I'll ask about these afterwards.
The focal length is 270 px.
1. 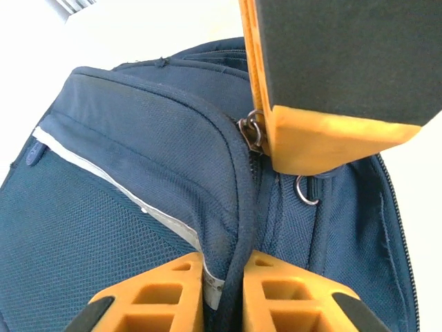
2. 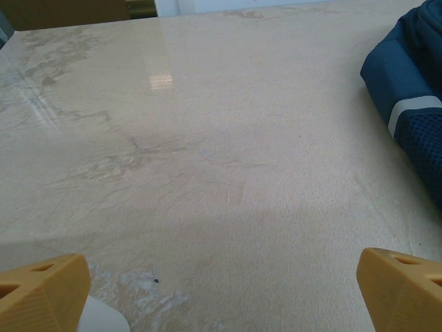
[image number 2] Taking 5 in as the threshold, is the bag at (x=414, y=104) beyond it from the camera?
yes
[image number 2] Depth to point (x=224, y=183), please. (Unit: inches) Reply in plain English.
7.7 in.
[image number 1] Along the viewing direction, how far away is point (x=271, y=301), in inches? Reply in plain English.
Close to 2.4 in.
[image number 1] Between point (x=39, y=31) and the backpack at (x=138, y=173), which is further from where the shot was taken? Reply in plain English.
Point (x=39, y=31) is further away.
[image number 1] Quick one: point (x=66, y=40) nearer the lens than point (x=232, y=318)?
no
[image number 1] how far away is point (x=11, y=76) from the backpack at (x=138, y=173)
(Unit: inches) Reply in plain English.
My estimate is 23.8 in.
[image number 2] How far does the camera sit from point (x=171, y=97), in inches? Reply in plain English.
10.3 in.
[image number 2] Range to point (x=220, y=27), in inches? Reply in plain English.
I'd estimate 13.5 in.
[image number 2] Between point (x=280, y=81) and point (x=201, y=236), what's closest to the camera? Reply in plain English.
Point (x=201, y=236) is the nearer one.
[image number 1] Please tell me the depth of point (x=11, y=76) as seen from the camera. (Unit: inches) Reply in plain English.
21.6 in from the camera.
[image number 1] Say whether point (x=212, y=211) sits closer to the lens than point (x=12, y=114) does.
yes
